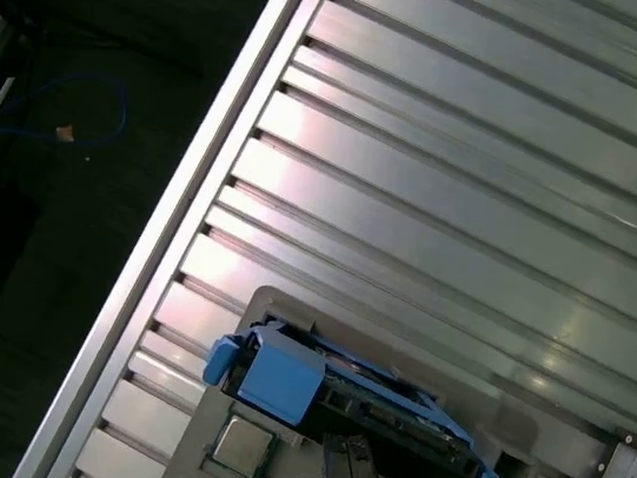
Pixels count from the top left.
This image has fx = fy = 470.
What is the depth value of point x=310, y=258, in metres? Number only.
0.333
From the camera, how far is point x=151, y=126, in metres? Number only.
1.186
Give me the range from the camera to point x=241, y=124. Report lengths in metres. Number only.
0.345
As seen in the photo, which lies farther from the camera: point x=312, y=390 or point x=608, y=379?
point x=608, y=379
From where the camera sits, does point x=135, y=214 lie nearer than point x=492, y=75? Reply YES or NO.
NO
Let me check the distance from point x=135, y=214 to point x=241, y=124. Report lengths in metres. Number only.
0.903
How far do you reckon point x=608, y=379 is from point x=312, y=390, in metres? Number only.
0.254
